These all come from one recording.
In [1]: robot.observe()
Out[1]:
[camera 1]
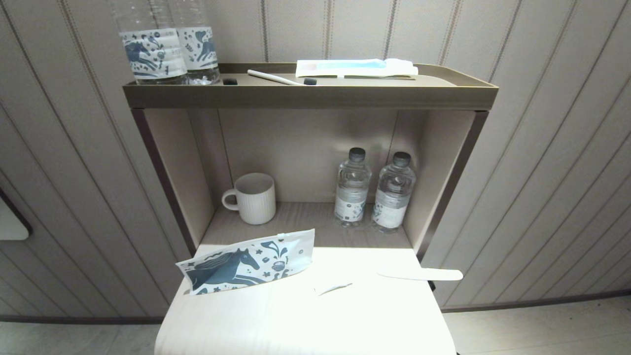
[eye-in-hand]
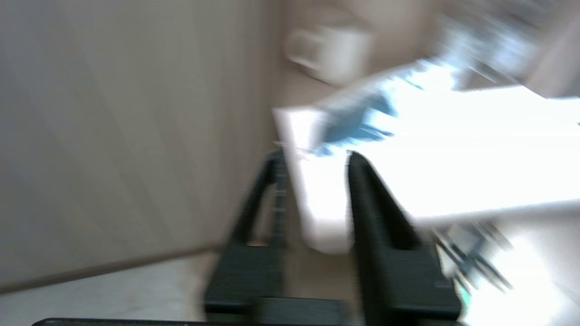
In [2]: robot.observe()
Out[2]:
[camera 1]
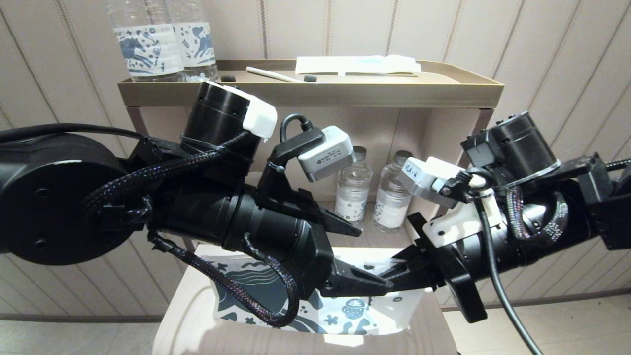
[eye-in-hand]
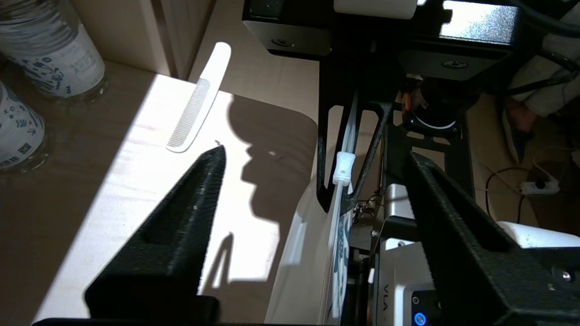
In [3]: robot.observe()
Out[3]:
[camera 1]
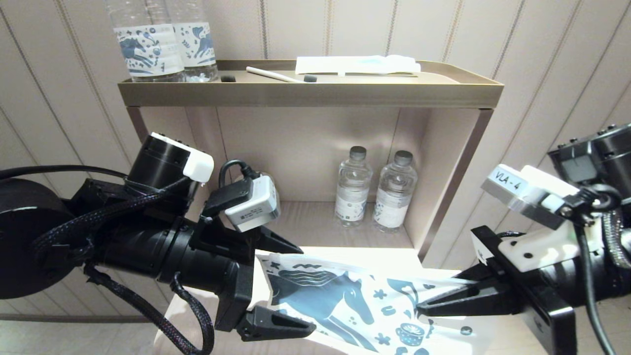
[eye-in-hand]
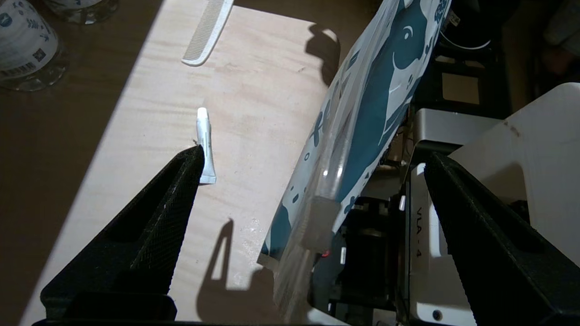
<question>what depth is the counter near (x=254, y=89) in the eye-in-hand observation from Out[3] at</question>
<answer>30.6 centimeters, roughly.</answer>
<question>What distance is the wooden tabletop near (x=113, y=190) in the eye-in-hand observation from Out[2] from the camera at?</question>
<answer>The depth is 29.4 centimeters.</answer>
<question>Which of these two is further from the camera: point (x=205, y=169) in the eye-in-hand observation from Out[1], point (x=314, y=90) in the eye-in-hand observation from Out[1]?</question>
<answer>Looks like point (x=205, y=169) in the eye-in-hand observation from Out[1].</answer>
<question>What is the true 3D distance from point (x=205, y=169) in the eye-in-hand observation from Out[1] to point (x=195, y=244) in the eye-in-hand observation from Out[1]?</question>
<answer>About 43.7 centimeters, straight-line.</answer>
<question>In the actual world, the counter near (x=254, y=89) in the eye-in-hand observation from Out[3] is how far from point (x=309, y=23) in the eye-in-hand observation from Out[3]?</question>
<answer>roughly 11.2 centimeters</answer>
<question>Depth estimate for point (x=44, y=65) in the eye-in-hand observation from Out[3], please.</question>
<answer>About 26.3 centimeters from the camera.</answer>
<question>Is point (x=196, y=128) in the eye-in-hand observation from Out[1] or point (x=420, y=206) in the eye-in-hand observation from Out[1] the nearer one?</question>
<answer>Point (x=420, y=206) in the eye-in-hand observation from Out[1] is nearer.</answer>
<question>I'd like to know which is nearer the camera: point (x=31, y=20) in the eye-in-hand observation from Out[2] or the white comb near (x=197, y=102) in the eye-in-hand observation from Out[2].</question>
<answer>Pretty sure it's point (x=31, y=20) in the eye-in-hand observation from Out[2].</answer>
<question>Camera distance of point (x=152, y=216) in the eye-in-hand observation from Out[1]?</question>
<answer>Close to 92.0 centimeters.</answer>
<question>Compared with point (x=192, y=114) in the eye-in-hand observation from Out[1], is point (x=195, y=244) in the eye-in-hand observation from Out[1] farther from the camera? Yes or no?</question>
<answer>Yes</answer>
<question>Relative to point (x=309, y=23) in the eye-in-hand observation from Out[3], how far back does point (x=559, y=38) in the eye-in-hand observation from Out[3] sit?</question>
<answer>88.1 centimeters more distance.</answer>
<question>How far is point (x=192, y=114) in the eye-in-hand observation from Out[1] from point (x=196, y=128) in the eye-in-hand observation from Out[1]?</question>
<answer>It's about 4.2 centimeters.</answer>
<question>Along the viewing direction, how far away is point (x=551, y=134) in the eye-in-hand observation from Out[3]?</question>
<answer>It's about 19.1 centimeters away.</answer>
